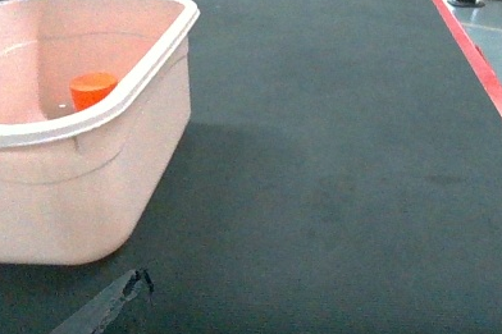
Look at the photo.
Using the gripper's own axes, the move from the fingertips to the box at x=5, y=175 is 0.22 m to the left, 0.11 m down and 0.22 m forward.
